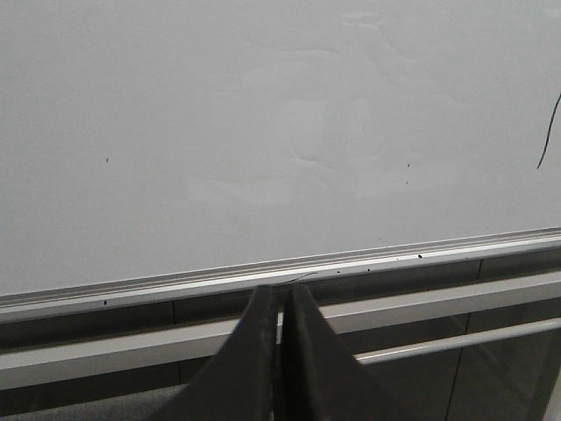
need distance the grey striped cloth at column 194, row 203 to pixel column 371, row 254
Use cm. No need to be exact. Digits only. not visible
Find a whiteboard and give the pixel. column 175, row 132
